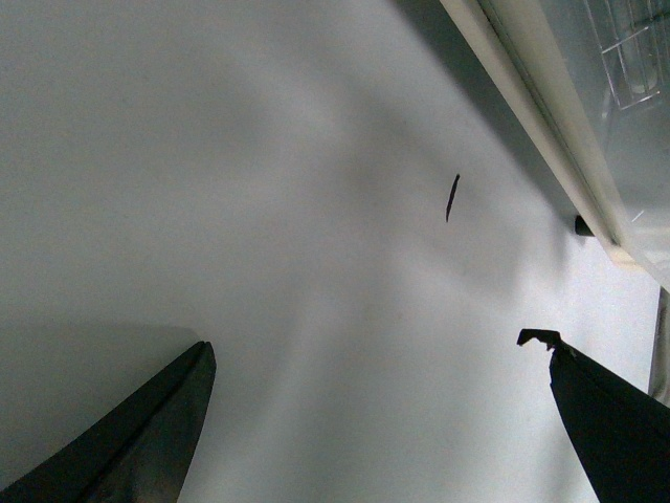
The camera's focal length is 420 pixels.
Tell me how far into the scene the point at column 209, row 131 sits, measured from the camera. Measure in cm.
9.8 centimeters
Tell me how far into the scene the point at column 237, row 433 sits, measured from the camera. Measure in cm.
10.5 centimeters
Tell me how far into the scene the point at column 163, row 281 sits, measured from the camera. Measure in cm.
9.3 centimeters
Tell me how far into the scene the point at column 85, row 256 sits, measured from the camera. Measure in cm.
8.2 centimeters
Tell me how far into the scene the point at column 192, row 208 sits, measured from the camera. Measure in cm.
9.6 centimeters
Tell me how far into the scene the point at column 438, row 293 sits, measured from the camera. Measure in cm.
17.3 centimeters
